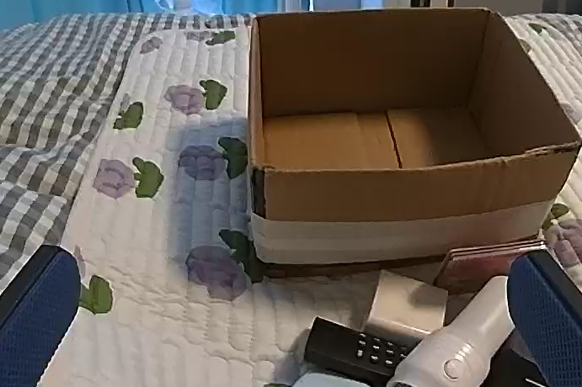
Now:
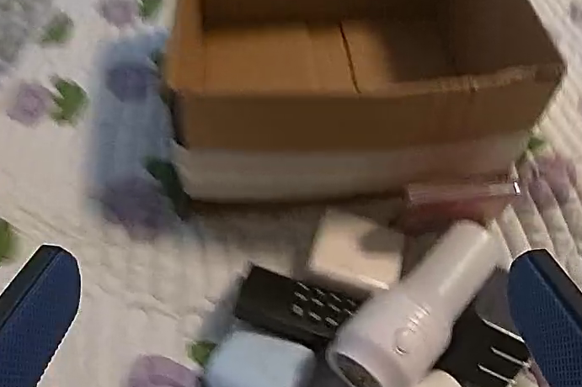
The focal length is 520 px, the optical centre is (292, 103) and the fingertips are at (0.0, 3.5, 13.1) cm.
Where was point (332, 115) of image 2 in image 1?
[385, 188]
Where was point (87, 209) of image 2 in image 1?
[171, 271]
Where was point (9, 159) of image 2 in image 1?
[101, 226]
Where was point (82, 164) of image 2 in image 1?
[164, 233]
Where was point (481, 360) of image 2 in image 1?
out of view
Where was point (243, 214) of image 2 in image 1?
[308, 277]
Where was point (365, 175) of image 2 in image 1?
[413, 241]
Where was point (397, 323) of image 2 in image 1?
[446, 355]
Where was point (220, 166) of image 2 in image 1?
[290, 235]
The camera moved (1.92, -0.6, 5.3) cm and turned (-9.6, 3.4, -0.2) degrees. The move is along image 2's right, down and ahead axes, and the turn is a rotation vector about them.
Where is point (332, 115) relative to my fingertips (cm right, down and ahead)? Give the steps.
Match in image 1: (385, 188)
Lens distortion: too large to triangulate
Estimated depth ≈ 25.0 cm
Right of the camera = (x - centre x) * depth / focal length = (332 - 292) * 25.0 / 520 = 1.9 cm
Down from the camera = (y - centre y) * depth / focal length = (115 - 103) * 25.0 / 520 = 0.6 cm
Offset = (right, down, depth) - fingertips = (1.9, 0.6, 25.0) - (0.0, 3.5, 13.1) = (1.9, -2.9, 11.9) cm
Between the fingers? no
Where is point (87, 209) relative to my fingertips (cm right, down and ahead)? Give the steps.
Match in image 1: (171, 271)
Lens distortion: too large to triangulate
Estimated depth ≈ 27.6 cm
Right of the camera ≈ -11.7 cm
Down from the camera ≈ 6.1 cm
Offset = (right, down, depth) - fingertips = (-11.7, 6.1, 27.6) - (0.0, 3.5, 13.1) = (-11.7, 2.6, 14.5) cm
Between the fingers? no
